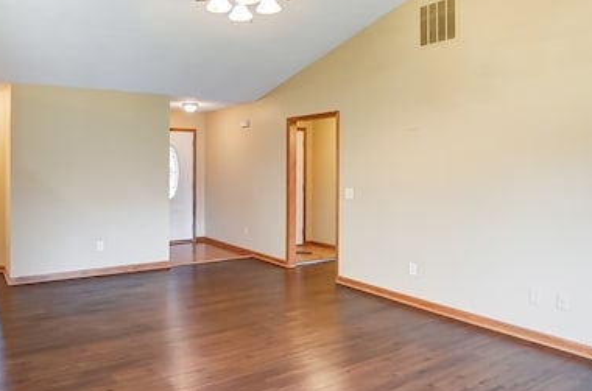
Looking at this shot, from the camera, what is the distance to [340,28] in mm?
5139

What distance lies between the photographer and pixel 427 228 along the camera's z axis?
15.7 ft

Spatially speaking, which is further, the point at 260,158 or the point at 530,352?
the point at 260,158

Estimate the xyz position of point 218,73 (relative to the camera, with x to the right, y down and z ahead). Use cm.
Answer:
(-99, -153, 578)

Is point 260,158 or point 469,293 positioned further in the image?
point 260,158

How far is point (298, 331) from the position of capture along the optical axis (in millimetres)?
4027

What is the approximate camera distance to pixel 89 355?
3.34m

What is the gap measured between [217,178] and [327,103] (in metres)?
3.05

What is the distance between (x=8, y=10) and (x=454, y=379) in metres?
4.48

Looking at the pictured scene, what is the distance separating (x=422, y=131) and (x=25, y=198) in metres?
4.52

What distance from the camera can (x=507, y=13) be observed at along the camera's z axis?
4.08 meters

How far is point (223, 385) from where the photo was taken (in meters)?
2.97

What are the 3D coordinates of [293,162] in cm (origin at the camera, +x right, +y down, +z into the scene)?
(-6, -47, 659)

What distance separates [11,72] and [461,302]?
521 cm

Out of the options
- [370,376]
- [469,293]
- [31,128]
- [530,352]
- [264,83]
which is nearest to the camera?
[370,376]

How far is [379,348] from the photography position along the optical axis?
3727mm

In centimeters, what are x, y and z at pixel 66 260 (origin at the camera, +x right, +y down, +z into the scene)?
(-286, 81, 558)

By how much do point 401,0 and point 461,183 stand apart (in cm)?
194

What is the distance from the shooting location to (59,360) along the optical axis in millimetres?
3236

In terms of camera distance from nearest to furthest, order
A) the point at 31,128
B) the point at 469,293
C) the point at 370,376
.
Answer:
the point at 370,376 < the point at 469,293 < the point at 31,128

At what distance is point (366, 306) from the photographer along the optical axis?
4849 mm

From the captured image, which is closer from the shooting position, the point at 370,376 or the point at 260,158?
the point at 370,376

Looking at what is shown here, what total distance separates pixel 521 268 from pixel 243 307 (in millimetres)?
2490
